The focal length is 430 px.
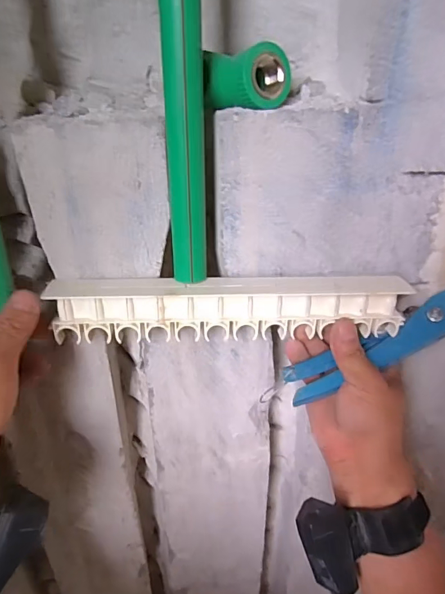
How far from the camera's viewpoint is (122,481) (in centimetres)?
42.9

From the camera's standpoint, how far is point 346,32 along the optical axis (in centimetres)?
32.8

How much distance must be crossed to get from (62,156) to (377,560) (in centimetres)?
37.9

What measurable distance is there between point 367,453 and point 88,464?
0.272 metres

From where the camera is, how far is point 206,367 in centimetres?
38.7

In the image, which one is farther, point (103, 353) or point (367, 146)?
point (103, 353)

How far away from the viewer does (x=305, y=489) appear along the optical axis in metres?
0.468

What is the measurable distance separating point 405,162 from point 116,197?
0.212 meters

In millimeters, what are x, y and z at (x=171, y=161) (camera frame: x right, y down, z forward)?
(-35, -90, 300)

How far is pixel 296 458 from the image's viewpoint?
0.480 meters

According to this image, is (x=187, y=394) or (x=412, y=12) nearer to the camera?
(x=412, y=12)

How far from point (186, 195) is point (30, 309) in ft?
0.432

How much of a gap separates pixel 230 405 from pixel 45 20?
353 millimetres

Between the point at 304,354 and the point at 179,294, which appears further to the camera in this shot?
the point at 304,354

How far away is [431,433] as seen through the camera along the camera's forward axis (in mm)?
466

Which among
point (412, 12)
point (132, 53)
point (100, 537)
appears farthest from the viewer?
point (100, 537)

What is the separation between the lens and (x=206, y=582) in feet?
1.755

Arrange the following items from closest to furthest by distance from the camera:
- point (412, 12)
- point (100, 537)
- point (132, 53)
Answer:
point (412, 12) → point (132, 53) → point (100, 537)

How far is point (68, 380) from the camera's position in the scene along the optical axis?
0.369 meters

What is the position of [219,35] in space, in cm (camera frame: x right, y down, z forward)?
(-0.3, -20.8, 37.1)

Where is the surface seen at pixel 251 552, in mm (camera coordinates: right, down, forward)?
(36, 325, 514)

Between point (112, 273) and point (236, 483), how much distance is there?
0.272 m

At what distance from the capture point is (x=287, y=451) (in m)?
0.498
